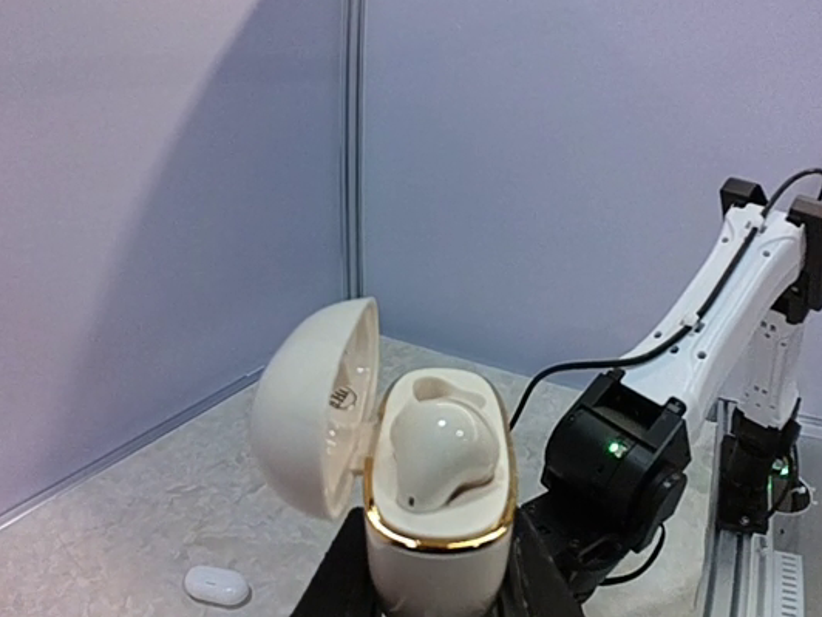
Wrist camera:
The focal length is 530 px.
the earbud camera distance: 7 cm
